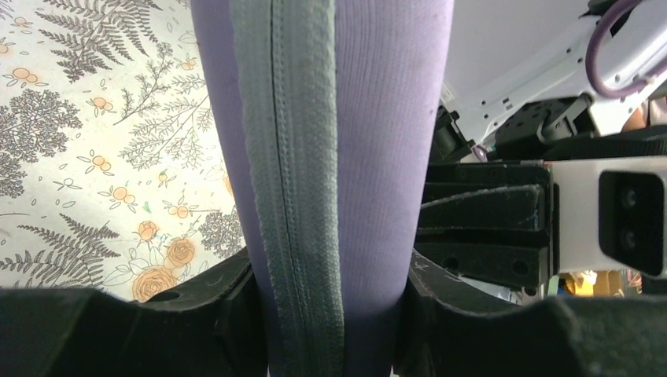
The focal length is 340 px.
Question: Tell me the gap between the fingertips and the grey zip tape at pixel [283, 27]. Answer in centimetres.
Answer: 10.4

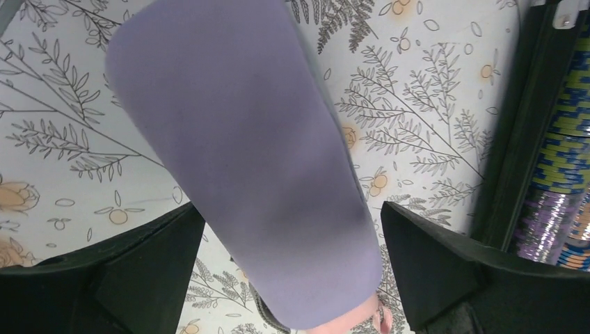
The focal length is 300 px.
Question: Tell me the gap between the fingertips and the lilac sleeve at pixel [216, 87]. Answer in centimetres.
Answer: 7.1

